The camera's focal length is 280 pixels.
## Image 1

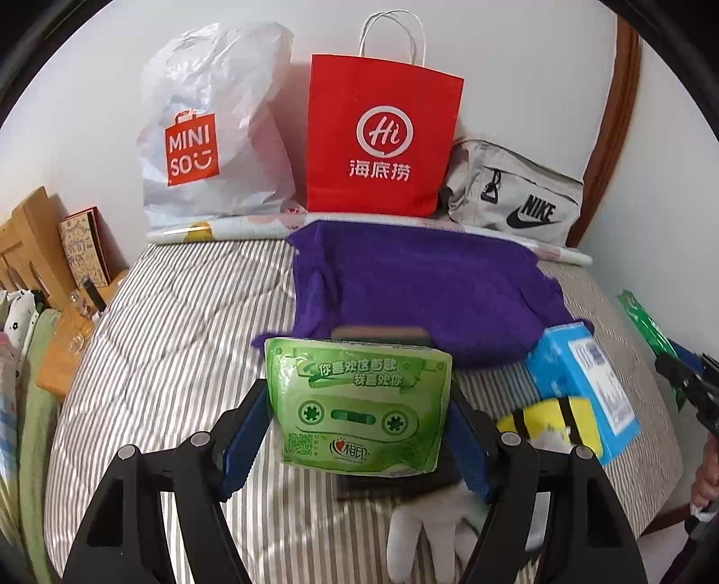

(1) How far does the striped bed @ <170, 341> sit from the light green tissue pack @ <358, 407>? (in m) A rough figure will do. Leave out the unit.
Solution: 0.25
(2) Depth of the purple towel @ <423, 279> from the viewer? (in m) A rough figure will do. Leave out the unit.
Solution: 0.35
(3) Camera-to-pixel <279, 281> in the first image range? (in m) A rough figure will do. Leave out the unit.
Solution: 0.32
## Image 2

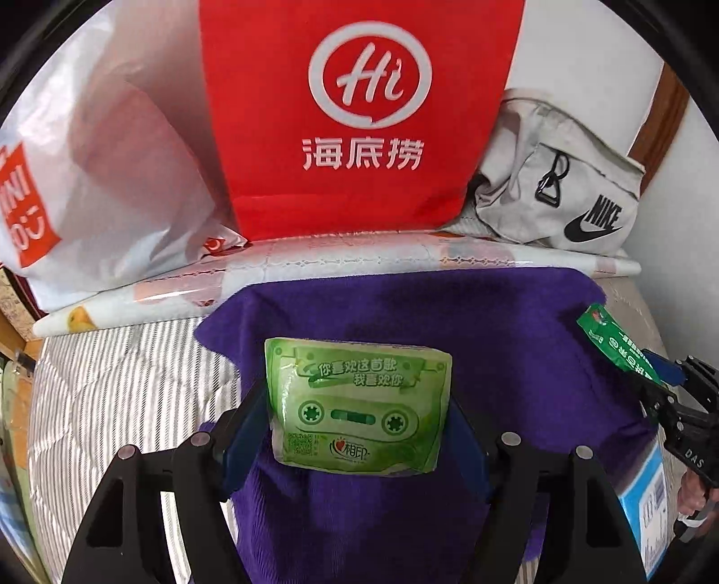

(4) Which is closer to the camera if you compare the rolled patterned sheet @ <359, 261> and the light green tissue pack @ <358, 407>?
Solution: light green tissue pack
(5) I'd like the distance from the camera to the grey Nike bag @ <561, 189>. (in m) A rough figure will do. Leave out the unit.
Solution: 0.21
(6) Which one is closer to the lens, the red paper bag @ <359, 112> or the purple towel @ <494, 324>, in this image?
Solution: red paper bag
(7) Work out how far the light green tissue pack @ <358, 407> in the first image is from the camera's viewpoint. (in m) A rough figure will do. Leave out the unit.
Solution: 0.10
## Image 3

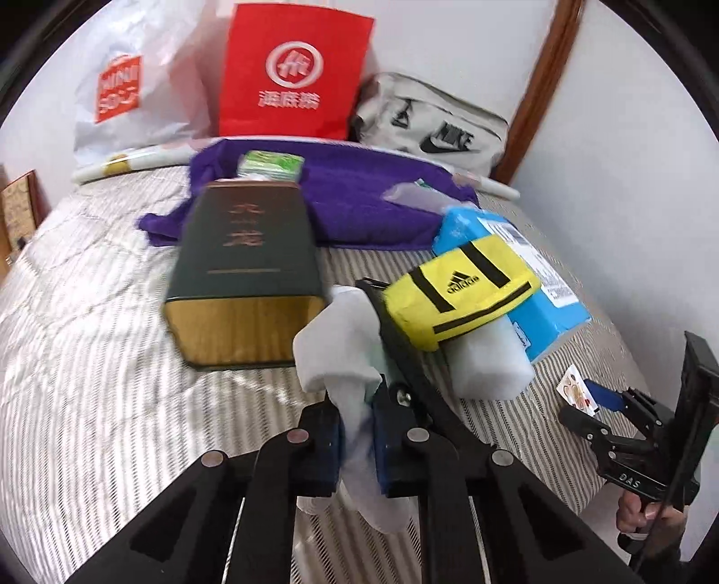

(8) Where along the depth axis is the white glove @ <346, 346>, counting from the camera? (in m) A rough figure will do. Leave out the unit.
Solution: 0.11
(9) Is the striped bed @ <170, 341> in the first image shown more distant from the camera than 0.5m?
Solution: Nope
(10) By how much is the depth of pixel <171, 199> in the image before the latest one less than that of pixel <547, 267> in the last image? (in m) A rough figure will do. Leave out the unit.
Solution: 0.05
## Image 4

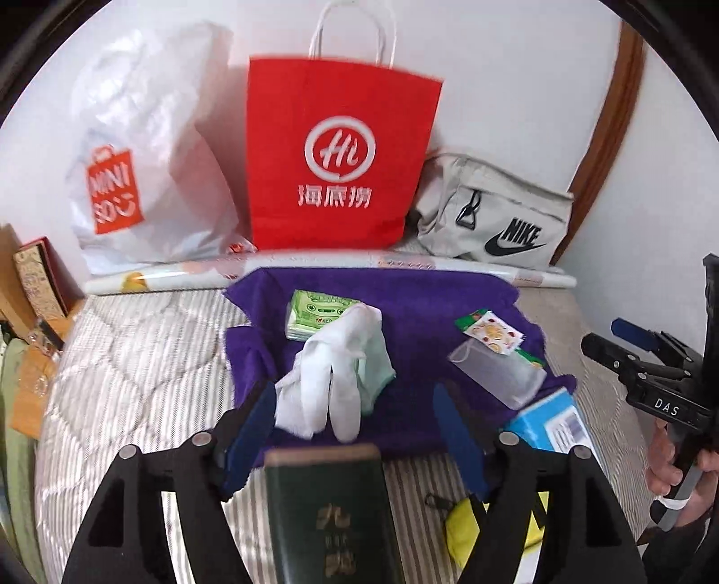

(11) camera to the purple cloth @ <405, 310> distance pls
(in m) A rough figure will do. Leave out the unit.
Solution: 0.34
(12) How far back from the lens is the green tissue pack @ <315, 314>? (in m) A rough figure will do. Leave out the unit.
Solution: 0.28
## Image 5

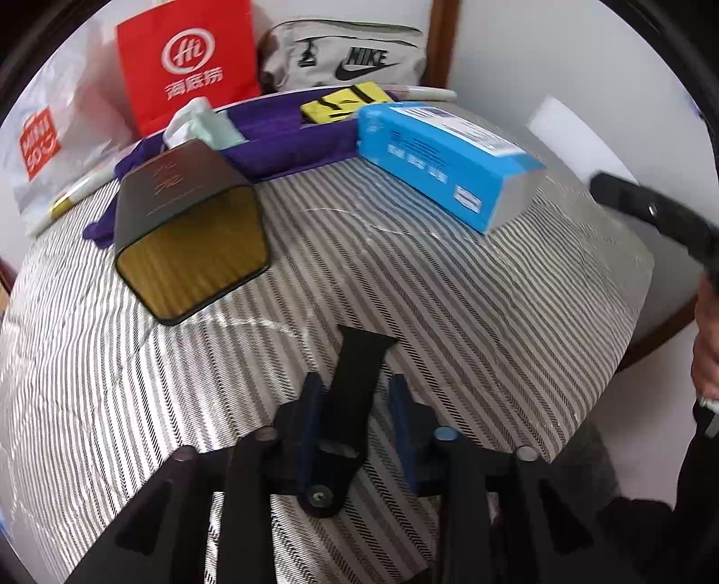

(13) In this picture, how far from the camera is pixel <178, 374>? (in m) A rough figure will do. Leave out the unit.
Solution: 0.12
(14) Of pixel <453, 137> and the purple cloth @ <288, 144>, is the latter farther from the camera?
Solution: Yep
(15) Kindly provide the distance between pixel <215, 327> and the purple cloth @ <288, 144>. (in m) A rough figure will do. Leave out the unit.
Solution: 0.17
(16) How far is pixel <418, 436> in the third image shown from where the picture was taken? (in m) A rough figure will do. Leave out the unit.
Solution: 0.08
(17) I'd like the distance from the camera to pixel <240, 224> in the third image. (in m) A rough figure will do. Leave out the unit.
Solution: 0.14
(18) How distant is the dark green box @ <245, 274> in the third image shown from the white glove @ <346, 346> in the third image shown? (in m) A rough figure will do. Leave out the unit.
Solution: 0.05
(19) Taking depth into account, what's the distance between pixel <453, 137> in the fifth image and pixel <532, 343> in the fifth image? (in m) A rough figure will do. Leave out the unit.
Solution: 0.15
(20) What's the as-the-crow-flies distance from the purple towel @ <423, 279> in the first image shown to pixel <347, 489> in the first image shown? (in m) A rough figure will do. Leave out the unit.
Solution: 0.27
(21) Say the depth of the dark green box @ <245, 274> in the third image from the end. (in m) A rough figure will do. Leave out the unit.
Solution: 0.12
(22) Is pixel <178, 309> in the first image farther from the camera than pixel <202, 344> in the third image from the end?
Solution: Yep
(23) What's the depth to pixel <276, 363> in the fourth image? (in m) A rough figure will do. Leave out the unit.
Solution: 0.24
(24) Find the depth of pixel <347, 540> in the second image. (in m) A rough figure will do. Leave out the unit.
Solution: 0.12
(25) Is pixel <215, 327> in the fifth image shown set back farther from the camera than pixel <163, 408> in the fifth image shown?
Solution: Yep
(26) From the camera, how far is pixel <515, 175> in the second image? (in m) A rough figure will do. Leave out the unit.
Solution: 0.23
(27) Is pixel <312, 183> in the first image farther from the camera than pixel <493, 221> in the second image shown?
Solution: Yep
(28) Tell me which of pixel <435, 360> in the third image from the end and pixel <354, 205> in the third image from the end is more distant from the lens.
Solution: pixel <354, 205> in the third image from the end
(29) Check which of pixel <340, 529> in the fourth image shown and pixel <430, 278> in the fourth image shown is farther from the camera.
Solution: pixel <430, 278> in the fourth image shown
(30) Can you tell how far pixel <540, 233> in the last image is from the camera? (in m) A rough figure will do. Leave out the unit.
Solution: 0.20
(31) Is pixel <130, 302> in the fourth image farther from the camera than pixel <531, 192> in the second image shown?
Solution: Yep
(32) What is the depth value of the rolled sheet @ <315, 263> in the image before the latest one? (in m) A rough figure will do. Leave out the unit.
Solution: 0.32
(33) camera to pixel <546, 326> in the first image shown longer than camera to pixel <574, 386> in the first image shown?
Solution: Yep
